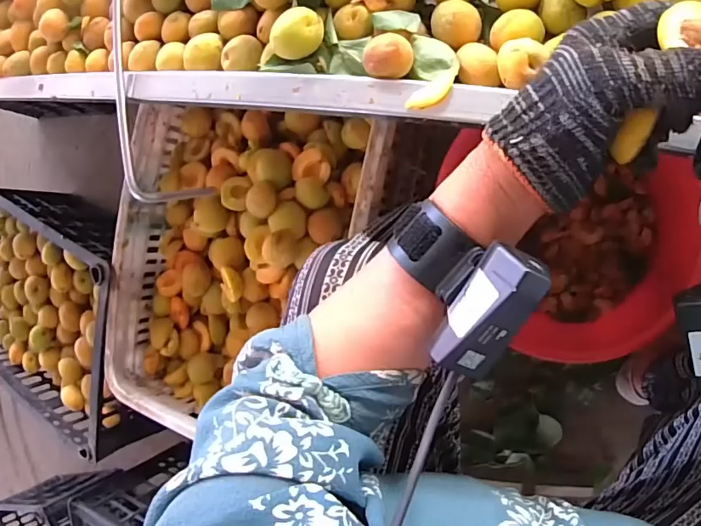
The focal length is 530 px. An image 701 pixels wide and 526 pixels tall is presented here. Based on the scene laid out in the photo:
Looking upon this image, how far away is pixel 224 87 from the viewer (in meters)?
0.40

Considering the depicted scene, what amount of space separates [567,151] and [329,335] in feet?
0.54

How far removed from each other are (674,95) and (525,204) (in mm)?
95

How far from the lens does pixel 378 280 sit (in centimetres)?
29.5

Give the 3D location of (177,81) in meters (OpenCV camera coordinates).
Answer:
(-0.157, -0.152, 0.422)

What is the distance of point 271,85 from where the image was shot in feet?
1.27

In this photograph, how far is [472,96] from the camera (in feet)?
1.11

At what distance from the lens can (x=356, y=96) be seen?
363mm

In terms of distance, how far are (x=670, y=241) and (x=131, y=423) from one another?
2.960 feet

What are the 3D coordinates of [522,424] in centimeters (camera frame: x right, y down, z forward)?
(25.4, 25.3, 74.8)

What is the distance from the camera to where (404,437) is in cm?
38.3

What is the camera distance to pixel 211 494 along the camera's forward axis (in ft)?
0.76

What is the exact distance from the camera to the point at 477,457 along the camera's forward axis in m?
0.78

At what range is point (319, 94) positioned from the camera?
37.1 cm

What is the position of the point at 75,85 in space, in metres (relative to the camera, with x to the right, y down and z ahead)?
(-0.299, -0.172, 0.474)

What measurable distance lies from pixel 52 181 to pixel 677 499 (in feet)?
4.36
